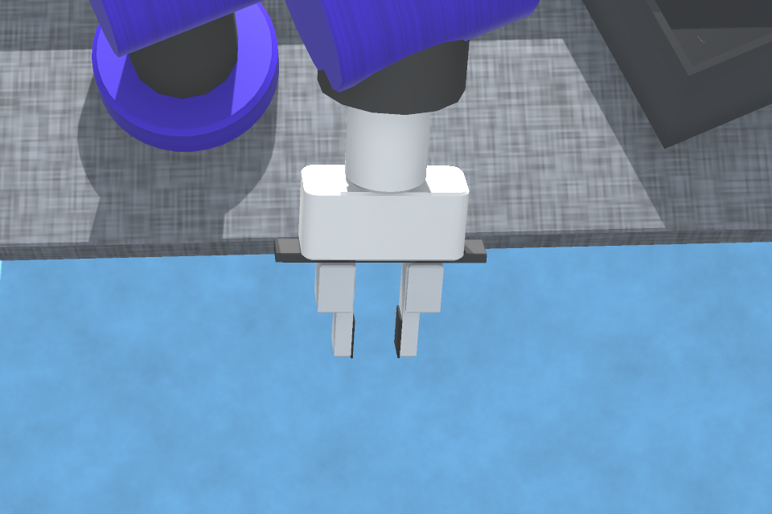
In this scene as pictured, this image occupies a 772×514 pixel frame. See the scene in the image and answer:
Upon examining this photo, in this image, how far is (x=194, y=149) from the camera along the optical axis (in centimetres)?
147.5

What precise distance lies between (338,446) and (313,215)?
1.01m

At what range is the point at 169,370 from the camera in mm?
2120

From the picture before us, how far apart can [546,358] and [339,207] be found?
105.5 centimetres

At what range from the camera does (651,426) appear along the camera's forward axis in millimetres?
2103

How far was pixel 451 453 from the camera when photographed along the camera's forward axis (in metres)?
2.09

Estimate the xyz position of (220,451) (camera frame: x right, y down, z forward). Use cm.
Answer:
(-17.0, 20.0, 208.9)

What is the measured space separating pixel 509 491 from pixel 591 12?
0.70m

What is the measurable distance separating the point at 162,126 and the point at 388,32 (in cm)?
46.4

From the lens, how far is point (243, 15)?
4.867 ft

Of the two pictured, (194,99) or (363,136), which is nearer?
(363,136)

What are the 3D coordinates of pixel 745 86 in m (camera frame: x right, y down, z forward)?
(0.254, -0.121, 1.442)

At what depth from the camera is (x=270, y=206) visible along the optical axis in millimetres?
1467

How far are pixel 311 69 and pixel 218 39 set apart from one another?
0.12 m

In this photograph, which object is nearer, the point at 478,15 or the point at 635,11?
the point at 478,15

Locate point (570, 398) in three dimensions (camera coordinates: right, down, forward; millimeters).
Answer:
(192, 147, 2113)

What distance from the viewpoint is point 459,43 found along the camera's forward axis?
1056 mm

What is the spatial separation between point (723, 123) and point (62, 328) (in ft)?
2.91

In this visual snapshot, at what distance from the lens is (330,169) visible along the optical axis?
112.1 centimetres

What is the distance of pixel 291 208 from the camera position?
1.47m
